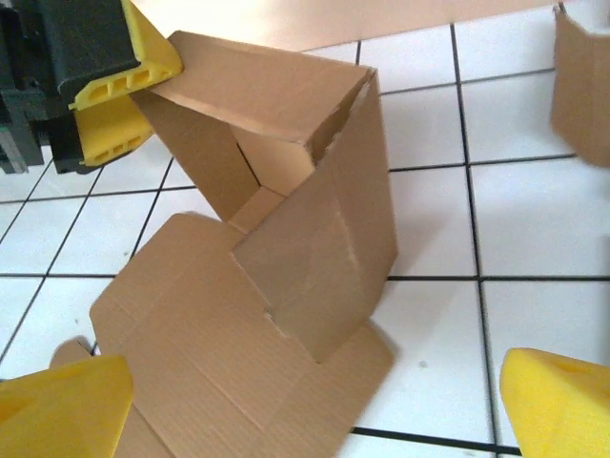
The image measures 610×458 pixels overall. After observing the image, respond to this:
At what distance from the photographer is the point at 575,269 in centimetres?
23.7

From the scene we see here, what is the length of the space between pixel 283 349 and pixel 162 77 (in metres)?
0.188

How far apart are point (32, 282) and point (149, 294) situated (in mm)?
149

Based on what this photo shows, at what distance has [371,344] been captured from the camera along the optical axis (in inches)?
9.76

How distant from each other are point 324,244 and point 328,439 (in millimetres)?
132

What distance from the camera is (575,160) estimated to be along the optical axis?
0.907ft

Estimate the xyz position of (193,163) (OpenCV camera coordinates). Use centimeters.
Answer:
(-8.5, -5.3, 28.6)

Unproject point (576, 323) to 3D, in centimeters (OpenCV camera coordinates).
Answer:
(16.1, 5.4, 22.1)

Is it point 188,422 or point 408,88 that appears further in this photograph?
point 408,88

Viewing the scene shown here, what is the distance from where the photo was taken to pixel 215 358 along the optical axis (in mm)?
276

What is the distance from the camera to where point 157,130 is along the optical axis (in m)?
0.253

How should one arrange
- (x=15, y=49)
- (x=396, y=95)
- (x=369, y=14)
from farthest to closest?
1. (x=369, y=14)
2. (x=396, y=95)
3. (x=15, y=49)

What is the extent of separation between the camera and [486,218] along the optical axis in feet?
0.893

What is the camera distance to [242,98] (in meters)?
0.179

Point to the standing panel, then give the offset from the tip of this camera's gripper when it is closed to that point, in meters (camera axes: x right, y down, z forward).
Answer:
(315,220), offset (0.002, -0.039, 0.063)

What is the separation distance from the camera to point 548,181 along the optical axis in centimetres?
27.3

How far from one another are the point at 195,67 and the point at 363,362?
0.204m

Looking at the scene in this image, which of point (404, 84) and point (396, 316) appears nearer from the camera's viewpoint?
point (396, 316)
